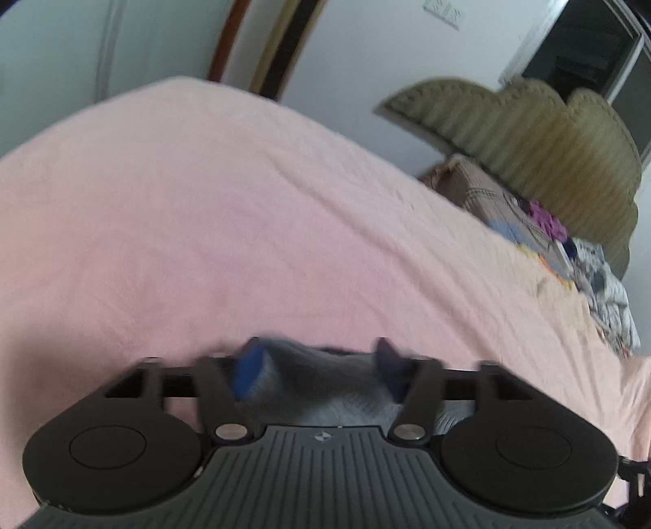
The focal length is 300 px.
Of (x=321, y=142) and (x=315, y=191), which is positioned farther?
(x=321, y=142)

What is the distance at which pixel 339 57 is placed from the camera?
0.996m

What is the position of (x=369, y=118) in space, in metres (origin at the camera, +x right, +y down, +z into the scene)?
(0.196, -0.657, 1.163)

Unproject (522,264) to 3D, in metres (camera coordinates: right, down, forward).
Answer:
(0.421, -0.018, 0.544)

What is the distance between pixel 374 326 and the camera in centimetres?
26.1

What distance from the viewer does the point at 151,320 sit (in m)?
0.176

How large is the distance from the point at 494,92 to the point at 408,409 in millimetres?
1373

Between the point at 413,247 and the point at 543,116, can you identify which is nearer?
the point at 413,247

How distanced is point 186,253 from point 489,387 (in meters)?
0.219

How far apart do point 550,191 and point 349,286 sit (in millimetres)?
1470

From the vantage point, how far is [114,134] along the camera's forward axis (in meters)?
0.266

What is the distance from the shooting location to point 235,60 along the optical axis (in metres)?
1.037

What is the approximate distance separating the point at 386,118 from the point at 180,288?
3.990 feet

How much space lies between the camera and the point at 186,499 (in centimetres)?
4.0

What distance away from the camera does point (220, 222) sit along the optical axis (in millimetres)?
257

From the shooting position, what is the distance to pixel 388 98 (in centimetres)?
108.8

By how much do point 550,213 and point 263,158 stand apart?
148.5cm

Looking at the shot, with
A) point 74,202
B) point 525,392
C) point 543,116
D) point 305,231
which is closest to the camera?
point 525,392

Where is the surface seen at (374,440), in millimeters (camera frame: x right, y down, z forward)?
(11, 36, 58)

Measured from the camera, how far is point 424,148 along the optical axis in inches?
47.66

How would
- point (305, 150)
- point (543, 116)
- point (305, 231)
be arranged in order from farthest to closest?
1. point (543, 116)
2. point (305, 150)
3. point (305, 231)

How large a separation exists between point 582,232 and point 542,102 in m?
0.799

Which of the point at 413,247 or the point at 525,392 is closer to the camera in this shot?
the point at 525,392
